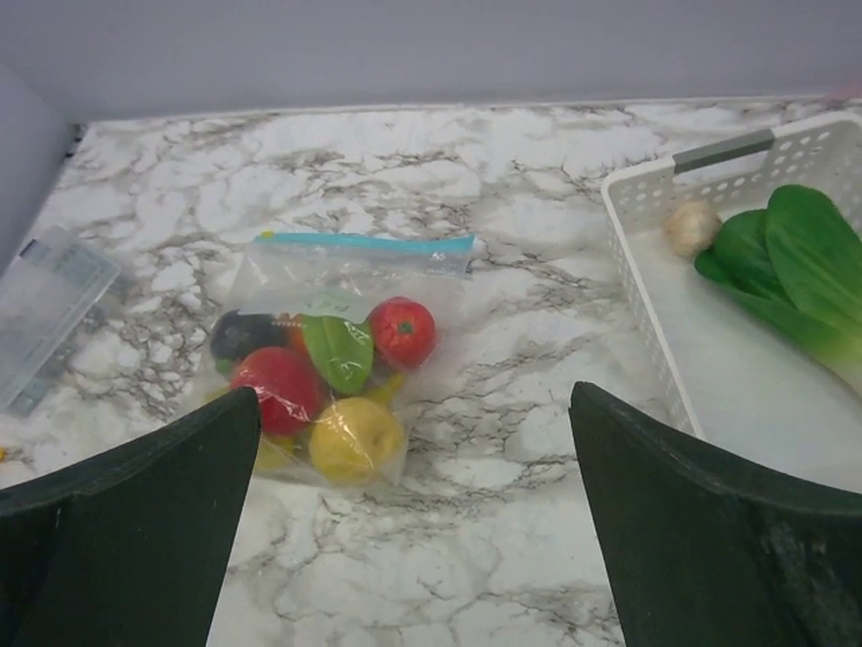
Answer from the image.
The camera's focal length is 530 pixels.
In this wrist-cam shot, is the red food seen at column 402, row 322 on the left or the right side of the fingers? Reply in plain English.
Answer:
Left, as far as I can tell.
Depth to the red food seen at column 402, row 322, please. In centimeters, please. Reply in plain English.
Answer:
Close to 44.7 cm.
